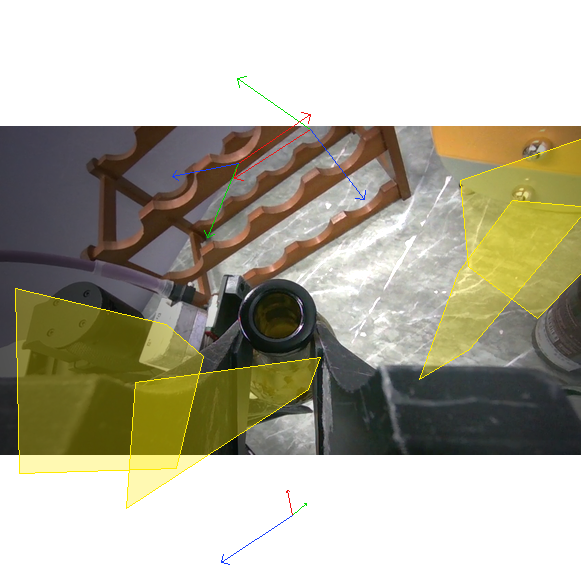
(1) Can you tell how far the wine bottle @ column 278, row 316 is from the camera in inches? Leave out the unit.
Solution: 5.6
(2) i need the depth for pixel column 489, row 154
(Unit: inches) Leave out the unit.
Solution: 13.5
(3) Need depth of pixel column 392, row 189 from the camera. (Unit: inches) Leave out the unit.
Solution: 18.9
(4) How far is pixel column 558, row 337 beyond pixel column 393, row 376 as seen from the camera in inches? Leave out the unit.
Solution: 8.9
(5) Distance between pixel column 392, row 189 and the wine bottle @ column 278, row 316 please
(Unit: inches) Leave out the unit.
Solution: 16.3
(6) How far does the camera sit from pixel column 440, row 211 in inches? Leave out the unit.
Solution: 18.3
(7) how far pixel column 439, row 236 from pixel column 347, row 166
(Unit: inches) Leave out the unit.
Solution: 7.0
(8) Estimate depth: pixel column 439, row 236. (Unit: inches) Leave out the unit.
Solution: 17.8
